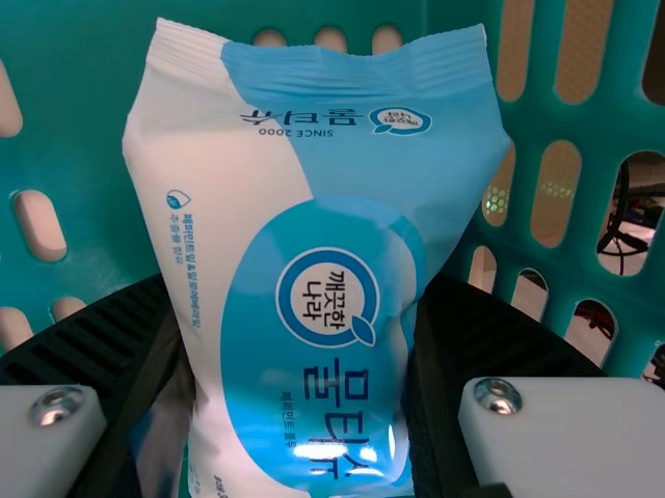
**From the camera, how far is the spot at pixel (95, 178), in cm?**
Depth: 11.2 centimetres.

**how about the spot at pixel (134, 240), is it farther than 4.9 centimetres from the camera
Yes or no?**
yes

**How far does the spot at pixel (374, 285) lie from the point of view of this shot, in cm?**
Roughly 8.2 centimetres.

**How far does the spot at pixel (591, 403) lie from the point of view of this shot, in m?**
That's 0.062 metres.

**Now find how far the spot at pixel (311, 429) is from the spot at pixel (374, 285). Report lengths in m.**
0.037 metres or so.

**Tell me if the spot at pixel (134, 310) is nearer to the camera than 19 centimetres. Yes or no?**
yes

